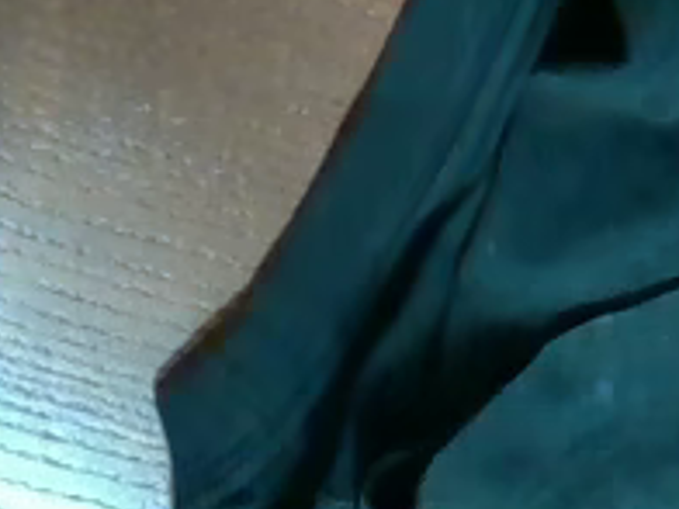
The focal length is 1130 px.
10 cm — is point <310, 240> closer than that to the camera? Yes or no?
no
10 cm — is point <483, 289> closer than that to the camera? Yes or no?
no
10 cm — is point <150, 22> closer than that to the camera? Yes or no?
no
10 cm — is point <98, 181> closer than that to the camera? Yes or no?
no
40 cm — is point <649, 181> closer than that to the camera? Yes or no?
yes
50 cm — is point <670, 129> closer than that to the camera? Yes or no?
yes
